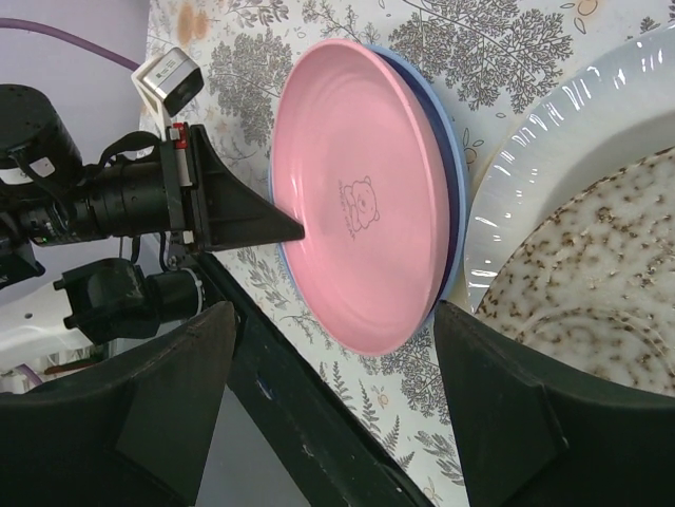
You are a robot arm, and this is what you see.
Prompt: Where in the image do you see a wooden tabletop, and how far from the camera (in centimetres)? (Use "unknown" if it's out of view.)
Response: unknown

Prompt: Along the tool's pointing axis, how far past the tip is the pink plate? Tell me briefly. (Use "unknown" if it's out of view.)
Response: About 13.9 centimetres, forward only.

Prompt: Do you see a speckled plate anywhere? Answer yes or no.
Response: yes

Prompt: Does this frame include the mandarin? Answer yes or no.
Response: no

